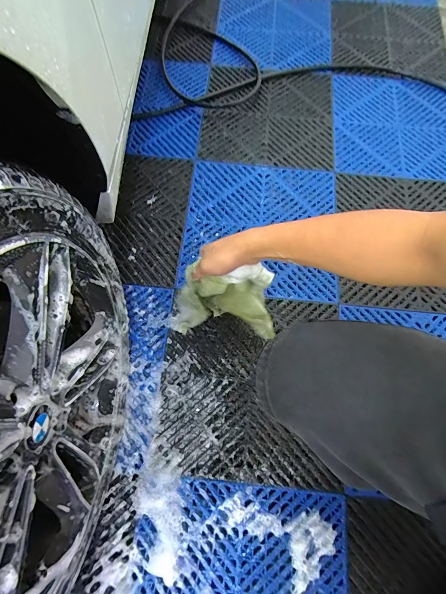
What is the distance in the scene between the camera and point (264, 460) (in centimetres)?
63.9

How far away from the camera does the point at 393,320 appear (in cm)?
74.5

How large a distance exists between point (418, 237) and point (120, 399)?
0.571 meters

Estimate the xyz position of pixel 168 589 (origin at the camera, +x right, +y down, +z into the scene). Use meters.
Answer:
(-0.097, 0.522, 0.560)

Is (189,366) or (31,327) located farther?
(189,366)

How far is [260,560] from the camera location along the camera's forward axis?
581mm

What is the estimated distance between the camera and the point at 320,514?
0.606 metres

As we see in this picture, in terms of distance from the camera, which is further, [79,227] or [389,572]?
[389,572]

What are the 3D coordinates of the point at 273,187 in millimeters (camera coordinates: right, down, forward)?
(140, -302, 868)

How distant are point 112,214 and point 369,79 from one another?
94.1 centimetres

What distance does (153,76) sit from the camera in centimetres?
97.2

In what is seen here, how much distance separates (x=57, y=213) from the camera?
0.368 metres

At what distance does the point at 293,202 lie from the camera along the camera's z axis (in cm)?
84.9

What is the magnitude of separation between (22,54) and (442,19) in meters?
1.555

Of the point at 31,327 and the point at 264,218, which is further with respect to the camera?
the point at 264,218

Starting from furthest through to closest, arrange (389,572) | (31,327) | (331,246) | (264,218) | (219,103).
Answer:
(219,103) > (264,218) > (389,572) > (331,246) > (31,327)

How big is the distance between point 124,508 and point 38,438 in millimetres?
325

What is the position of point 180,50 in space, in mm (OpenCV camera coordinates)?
(-134, -783, 997)

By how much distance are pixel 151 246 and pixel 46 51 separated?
1.663 ft

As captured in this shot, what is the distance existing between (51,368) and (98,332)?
0.418 feet

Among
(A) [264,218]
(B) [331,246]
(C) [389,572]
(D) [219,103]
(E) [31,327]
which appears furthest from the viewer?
(D) [219,103]

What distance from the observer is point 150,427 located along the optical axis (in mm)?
657

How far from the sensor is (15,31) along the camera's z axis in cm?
26.1
